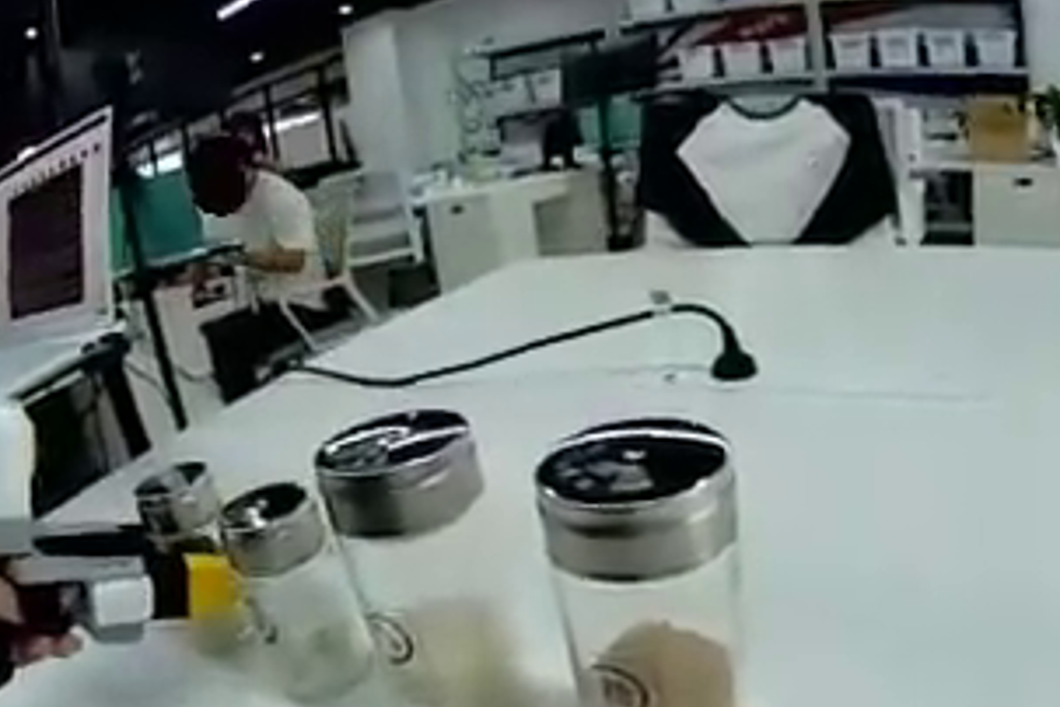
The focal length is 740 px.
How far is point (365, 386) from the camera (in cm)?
70.7
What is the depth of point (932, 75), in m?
4.035
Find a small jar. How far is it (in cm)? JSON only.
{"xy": [634, 491], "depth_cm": 18.0}
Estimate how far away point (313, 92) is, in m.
5.497
